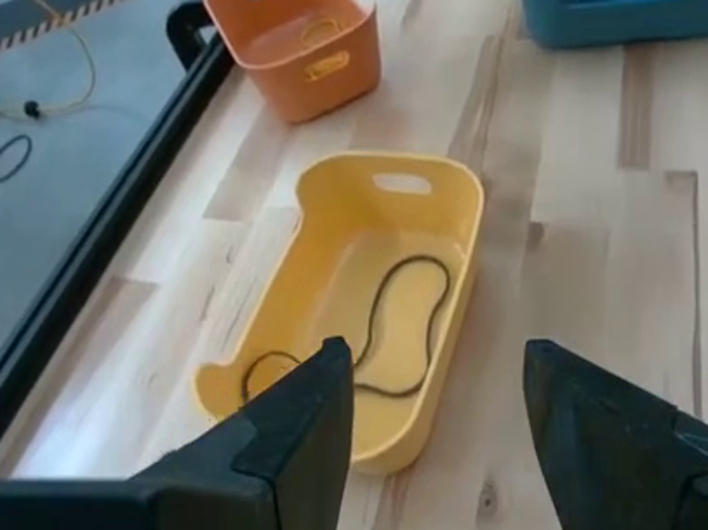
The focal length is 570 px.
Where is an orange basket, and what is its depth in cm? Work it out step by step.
Position in the image: (298, 30)
Edge pixels: (240, 65), (354, 2)
Apparent size = √((354 - 240)² + (65 - 2)²) = 130 px
True size ≈ 10.5 cm
Distance = focal length × true size / apparent size = 570 × 10.5 / 130 = 46.0 cm
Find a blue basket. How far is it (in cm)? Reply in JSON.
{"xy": [649, 4], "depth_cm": 35.3}
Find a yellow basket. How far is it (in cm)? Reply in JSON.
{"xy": [390, 205], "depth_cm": 31.8}
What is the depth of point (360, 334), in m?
0.300
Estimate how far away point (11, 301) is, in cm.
164.4
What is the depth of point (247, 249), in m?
0.360
